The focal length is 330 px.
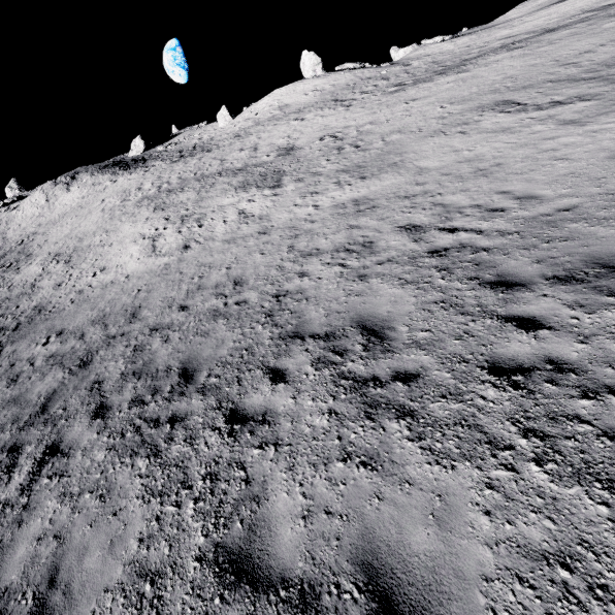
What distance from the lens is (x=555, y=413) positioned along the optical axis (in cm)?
364

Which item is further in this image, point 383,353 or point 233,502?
point 383,353

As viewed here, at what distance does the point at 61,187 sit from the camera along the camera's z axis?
46640 millimetres

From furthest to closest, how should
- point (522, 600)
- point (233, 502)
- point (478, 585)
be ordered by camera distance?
point (233, 502) > point (478, 585) > point (522, 600)

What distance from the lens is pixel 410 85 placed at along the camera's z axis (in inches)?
1030

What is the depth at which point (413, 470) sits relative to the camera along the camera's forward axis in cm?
369

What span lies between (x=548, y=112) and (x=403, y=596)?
52.2 ft

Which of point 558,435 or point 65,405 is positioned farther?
point 65,405

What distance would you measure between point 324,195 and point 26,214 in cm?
4633

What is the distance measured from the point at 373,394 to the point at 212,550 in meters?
2.77

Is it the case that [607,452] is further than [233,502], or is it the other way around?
[233,502]

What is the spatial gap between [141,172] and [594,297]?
46.6 m

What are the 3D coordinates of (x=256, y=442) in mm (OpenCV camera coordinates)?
(-755, 2001, 4873)

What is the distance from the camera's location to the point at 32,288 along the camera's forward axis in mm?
19790

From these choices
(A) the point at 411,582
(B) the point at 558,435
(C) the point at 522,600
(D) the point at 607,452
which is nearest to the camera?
(C) the point at 522,600

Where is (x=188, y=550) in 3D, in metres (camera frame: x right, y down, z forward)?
(-1.40, 2.87, 3.86)

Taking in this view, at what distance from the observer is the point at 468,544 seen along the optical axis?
9.64 feet

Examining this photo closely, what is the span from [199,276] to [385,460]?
1037 cm

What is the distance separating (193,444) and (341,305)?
395cm

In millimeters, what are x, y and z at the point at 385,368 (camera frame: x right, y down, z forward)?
(1233, 973, 5178)

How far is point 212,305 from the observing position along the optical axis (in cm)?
995

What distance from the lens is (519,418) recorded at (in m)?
3.74

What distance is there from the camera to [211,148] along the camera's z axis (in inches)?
1509
